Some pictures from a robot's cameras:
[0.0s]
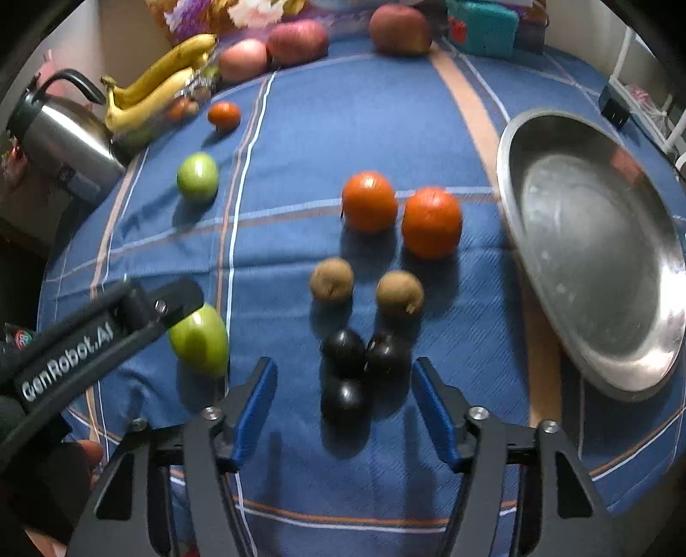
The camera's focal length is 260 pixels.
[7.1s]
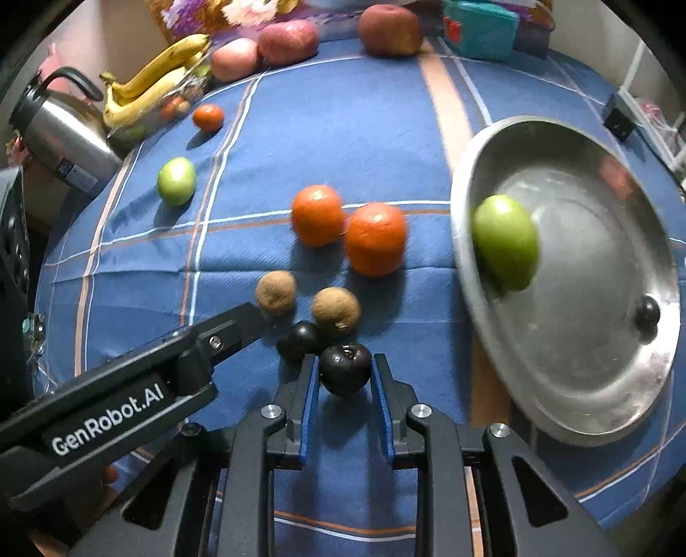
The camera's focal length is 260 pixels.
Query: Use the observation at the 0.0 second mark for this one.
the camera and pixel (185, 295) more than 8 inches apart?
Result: no
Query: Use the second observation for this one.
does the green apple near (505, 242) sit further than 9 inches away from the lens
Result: no
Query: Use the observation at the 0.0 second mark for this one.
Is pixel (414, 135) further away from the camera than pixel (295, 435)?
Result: yes
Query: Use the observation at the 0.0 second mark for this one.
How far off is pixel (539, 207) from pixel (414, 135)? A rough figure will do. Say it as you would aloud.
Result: four inches
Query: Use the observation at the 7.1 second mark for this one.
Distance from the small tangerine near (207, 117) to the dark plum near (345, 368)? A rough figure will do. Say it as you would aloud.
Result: eleven inches
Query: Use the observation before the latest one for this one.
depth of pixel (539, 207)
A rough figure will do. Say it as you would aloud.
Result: six inches
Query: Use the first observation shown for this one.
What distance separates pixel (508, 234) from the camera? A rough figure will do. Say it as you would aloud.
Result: six inches
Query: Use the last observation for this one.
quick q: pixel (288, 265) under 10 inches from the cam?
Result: yes
